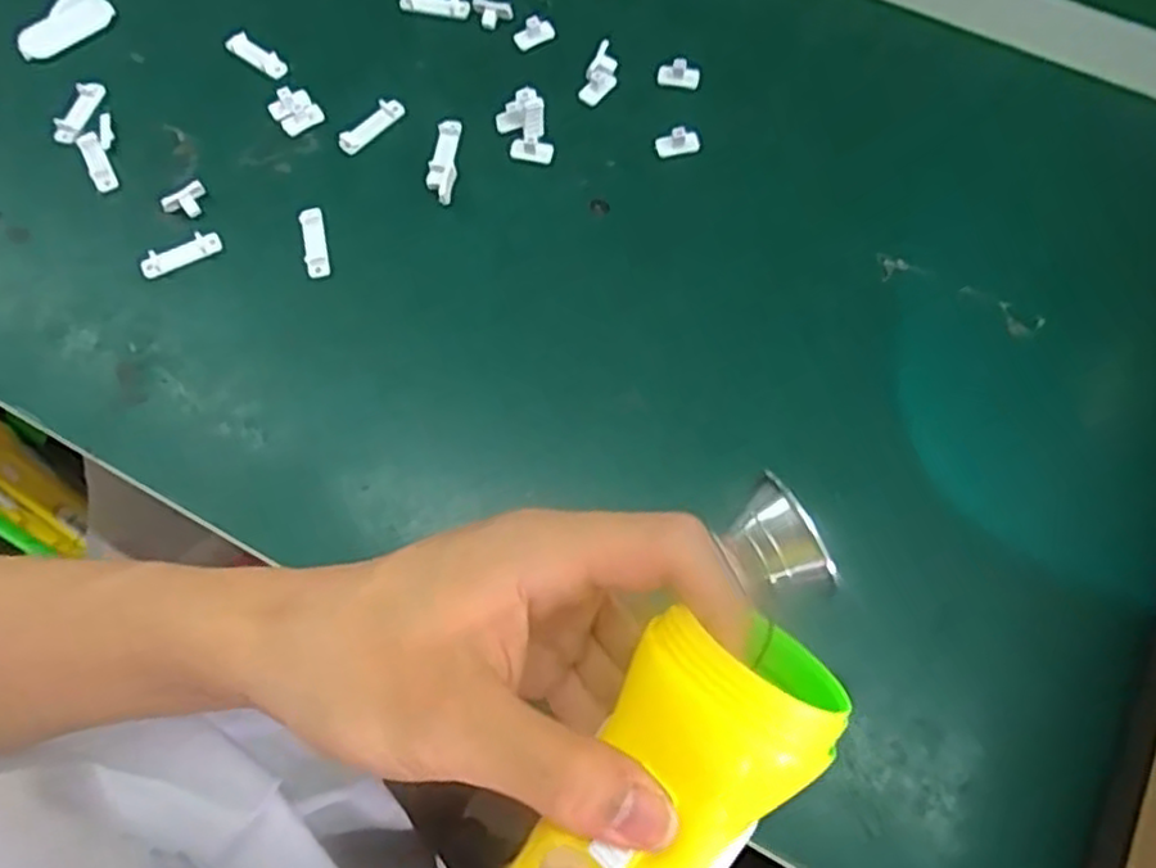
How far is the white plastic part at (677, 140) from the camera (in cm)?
39.4
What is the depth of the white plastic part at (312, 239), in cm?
38.3
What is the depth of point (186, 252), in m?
0.380
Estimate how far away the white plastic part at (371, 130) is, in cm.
40.4
